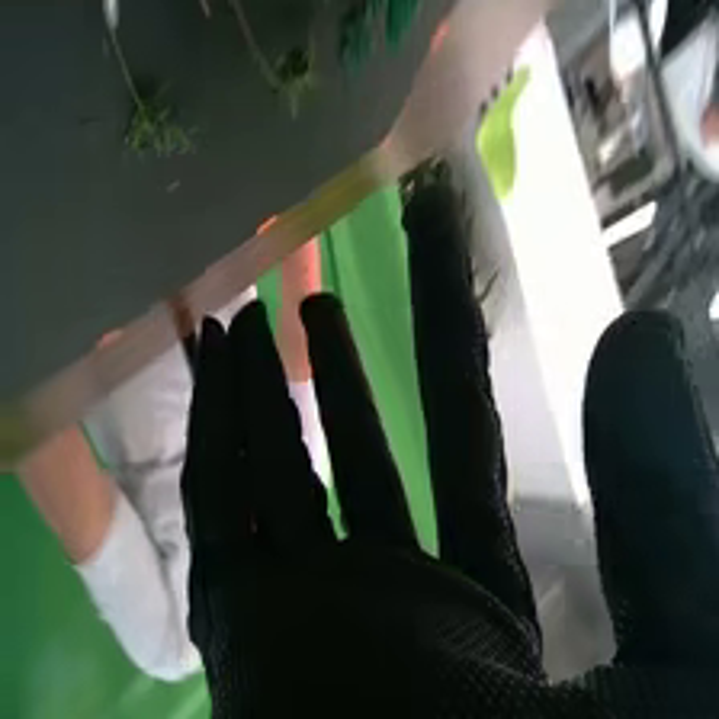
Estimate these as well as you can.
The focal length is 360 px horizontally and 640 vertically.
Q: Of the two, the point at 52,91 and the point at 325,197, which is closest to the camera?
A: The point at 52,91.
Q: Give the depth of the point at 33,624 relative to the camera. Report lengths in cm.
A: 103.5 cm.
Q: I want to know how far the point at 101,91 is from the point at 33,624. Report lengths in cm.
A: 132.2 cm.
